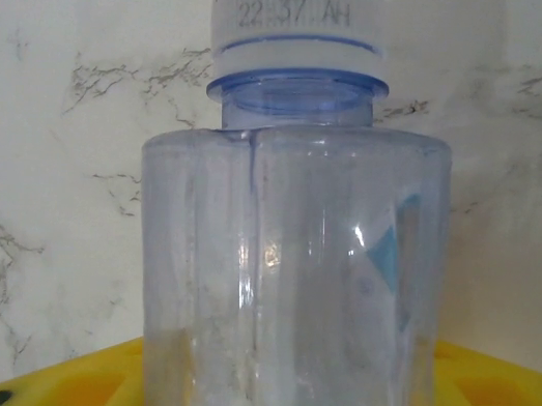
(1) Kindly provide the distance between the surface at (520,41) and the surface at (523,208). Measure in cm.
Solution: 3.5 cm
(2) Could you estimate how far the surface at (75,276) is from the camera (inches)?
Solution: 6.1 in
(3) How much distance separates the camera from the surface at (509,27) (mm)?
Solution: 82 mm
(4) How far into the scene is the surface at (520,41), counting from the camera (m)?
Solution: 0.081 m
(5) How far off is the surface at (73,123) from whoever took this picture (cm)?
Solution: 15.1 cm
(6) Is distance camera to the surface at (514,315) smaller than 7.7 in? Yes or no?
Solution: Yes
